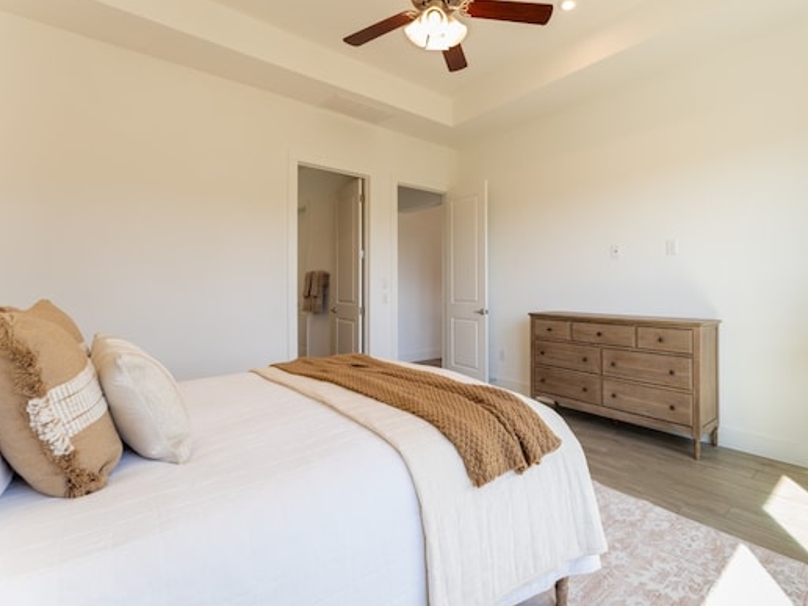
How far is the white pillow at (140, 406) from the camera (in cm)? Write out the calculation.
Edge pixels: (119, 339), (170, 463)
Real size: about 35.1 cm
Size in the image = sqrt((170 - 119)^2 + (463 - 339)^2) = 134 px
Focal length: about 420 px
Depth = focal length * real size / size in the image = 420 * 35.1 / 134 = 110.0 cm
